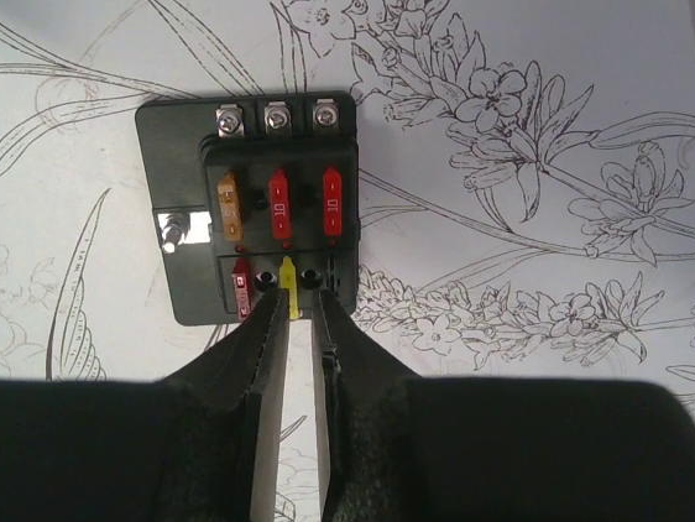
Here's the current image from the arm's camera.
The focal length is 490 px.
Tool tip moves 3.4 centimetres along its heading. Still short of the yellow fuse located at (226,187) afterwards? -> no
how far is the fuse box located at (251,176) off the gripper centerline, left or right? Answer in centimeters. -> Measured left/right from the fingertips, the fuse box sits 1.1 centimetres left.
How much lateral travel brings the tool tip in line with the yellow fuse located at (226,187)? Answer in centimeters. -> With respect to the gripper tips, the lateral displacement of the yellow fuse located at (226,187) is 1.8 centimetres left.
Project the fingertip-to-fuse box vector onto the approach axis: how long is it? Answer in centimeters. -> The remaining forward travel before the fingers are even with the fuse box is 3.0 centimetres.
